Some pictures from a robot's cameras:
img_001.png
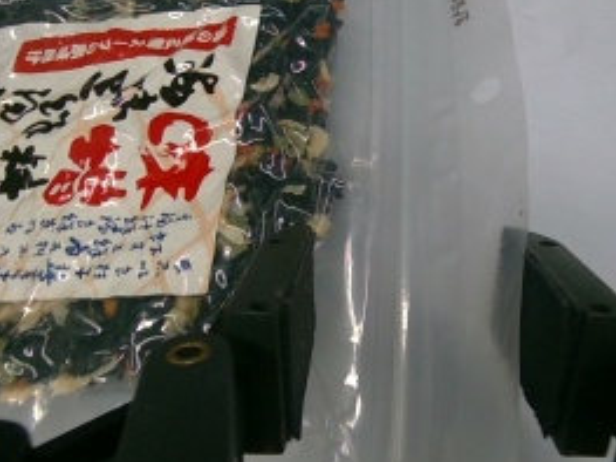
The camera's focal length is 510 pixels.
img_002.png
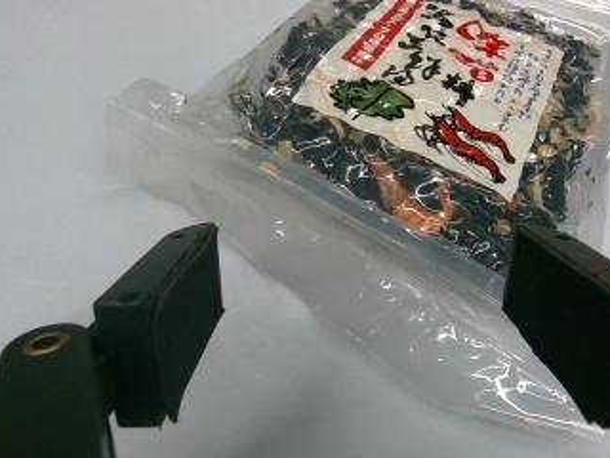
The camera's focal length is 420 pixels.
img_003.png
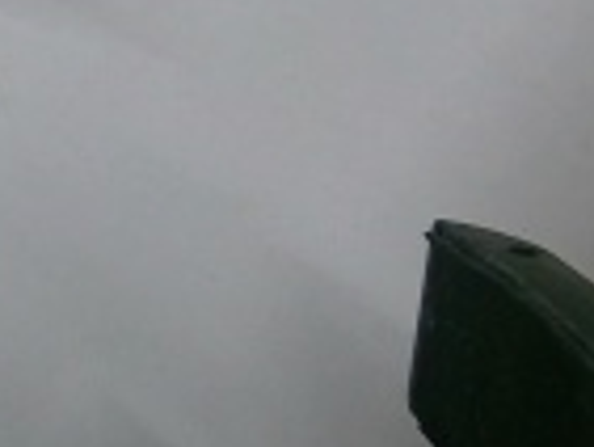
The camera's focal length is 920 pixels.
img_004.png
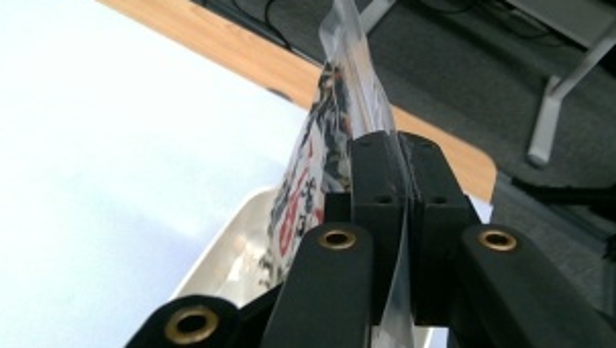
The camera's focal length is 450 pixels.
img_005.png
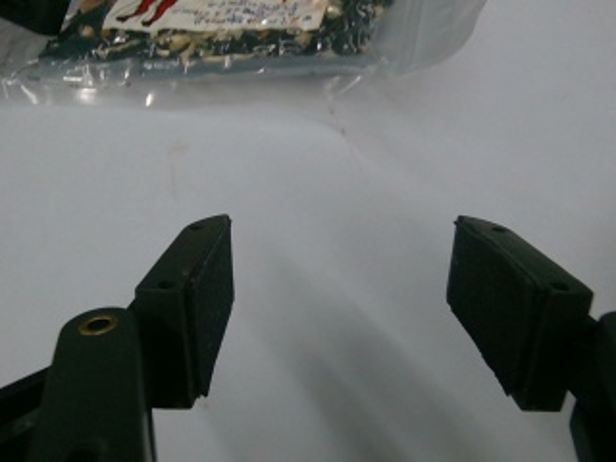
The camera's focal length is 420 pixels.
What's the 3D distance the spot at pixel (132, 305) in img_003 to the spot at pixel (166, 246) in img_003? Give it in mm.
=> Approx. 13 millimetres.
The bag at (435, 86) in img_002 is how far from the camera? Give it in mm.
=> Approx. 193 millimetres.
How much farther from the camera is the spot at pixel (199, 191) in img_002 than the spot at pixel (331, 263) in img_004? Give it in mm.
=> 110 millimetres.
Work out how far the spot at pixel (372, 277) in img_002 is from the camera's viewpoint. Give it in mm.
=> Approx. 161 millimetres.
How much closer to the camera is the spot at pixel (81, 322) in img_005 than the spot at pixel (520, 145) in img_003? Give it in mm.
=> 117 millimetres.
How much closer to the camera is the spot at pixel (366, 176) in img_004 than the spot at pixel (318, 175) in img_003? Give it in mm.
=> 82 millimetres.
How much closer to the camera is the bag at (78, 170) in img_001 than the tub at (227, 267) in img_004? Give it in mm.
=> 175 millimetres.
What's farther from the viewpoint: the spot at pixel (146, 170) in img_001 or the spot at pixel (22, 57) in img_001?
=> The spot at pixel (22, 57) in img_001.
